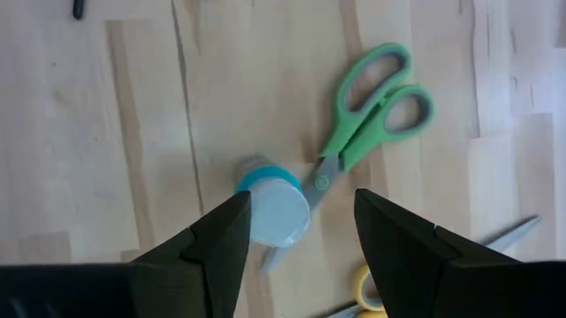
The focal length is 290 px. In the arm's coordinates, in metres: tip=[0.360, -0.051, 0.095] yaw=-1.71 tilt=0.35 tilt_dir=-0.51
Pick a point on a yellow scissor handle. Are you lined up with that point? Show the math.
Yellow scissor handle: pixel (363, 291)
Going straight down, the gripper lands at: (295, 196)
Error right in the image ≈ 0.067 m
Error up in the image ≈ -0.088 m
Image right, in the arm's axes = (cos(yaw), sin(yaw)) = (cos(-1.71), sin(-1.71)) = (-0.139, -0.990)
Image up, in the arm's axes = (-sin(yaw), cos(yaw)) = (0.990, -0.139)
Move = error right · image right + error up · image up = 0.067 · (-0.139, -0.990) + (-0.088) · (0.990, -0.139) = (-0.096, -0.054) m
Goal = tip + move = (0.360, -0.051) + (-0.096, -0.054) = (0.264, -0.105) m
Length of the move = √((-0.096)² + (-0.054)²) = 0.110 m
Lined up (within 0.02 m)? 0.110 ≥ 0.02, so no
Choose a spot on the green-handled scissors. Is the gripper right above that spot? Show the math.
Green-handled scissors: pixel (367, 110)
Going straight down, the gripper lands at: (295, 196)
Error right in the image ≈ 0.065 m
Error up in the image ≈ 0.050 m
Image right, in the arm's axes = (cos(yaw), sin(yaw)) = (cos(-1.71), sin(-1.71)) = (-0.139, -0.990)
Image up, in the arm's axes = (-sin(yaw), cos(yaw)) = (0.990, -0.139)
Move = error right · image right + error up · image up = 0.065 · (-0.139, -0.990) + 0.050 · (0.990, -0.139) = (0.040, -0.071) m
Goal = tip + move = (0.360, -0.051) + (0.040, -0.071) = (0.400, -0.122) m
Length of the move = √(0.040² + (-0.071)²) = 0.081 m
Lined up (within 0.02 m)? 0.081 ≥ 0.02, so no
